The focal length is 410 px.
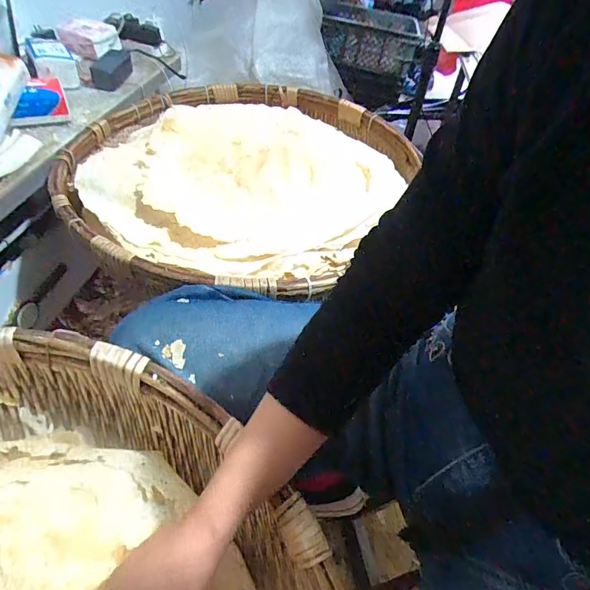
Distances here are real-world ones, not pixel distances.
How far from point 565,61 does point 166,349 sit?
41.5 centimetres

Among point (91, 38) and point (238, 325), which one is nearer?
point (238, 325)

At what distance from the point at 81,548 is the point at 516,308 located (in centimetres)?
45.8

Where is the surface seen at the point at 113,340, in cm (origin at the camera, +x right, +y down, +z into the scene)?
(-19.5, 4.9, 43.7)

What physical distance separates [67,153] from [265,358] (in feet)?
1.956

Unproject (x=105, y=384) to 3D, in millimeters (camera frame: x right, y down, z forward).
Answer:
(-215, 102, 462)

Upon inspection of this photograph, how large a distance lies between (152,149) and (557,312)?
2.298ft

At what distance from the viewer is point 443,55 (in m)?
1.389

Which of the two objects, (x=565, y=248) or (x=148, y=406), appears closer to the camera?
(x=565, y=248)

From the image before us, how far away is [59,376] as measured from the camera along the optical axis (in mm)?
463

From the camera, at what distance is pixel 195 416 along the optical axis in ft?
1.307

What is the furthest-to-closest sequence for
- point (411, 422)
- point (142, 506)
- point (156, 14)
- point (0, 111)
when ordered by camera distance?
point (156, 14) → point (0, 111) → point (142, 506) → point (411, 422)

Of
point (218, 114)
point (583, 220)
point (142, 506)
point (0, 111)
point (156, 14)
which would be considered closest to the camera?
point (583, 220)

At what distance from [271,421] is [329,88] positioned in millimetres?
1759

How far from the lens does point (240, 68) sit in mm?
1599

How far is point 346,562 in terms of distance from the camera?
33.1 centimetres

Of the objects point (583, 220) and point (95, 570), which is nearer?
point (583, 220)

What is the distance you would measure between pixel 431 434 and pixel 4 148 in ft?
2.677

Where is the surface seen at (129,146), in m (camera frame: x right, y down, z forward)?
(-0.310, -0.278, 0.764)

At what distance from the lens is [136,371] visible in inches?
16.25

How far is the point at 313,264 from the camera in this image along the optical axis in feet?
2.133

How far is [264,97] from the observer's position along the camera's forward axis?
997 mm

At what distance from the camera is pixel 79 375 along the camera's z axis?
18.11 inches
